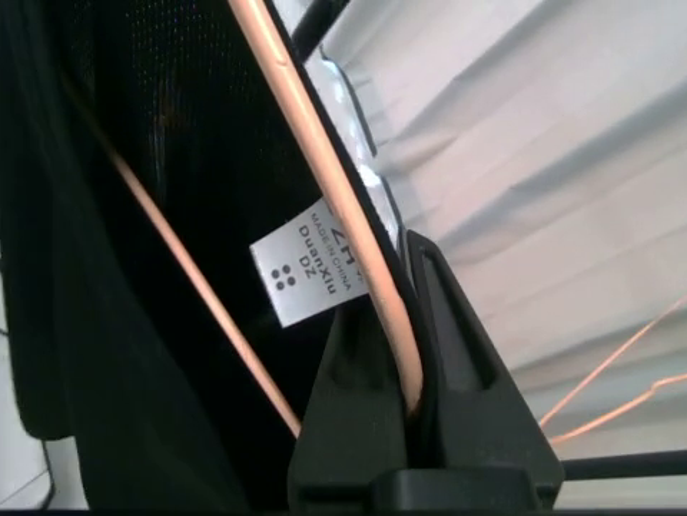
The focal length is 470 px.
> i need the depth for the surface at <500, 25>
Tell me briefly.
The surface at <500, 25> sits about 51.9 inches away.
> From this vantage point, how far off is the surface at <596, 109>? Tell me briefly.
Its depth is about 45.3 inches.
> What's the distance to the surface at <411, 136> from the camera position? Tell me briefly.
Its depth is about 63.8 inches.
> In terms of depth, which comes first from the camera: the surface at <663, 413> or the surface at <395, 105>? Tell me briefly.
Closer: the surface at <663, 413>
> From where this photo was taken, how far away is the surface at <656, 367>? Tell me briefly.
About 41.0 inches from the camera.
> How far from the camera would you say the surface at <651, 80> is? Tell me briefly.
Maybe 41.0 inches.
